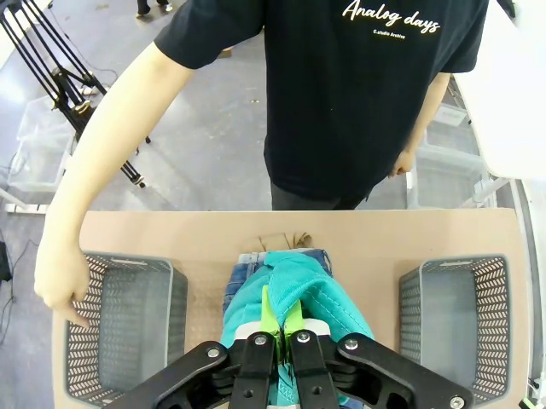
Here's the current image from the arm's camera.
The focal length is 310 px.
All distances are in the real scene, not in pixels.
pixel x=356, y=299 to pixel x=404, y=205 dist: 1.190 metres
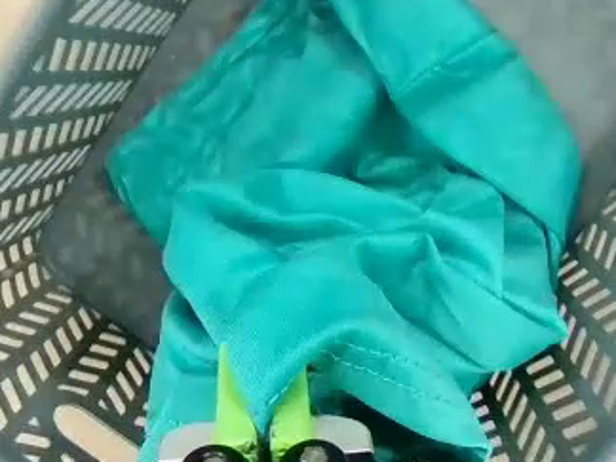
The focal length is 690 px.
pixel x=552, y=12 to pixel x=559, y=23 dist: 0.006 metres
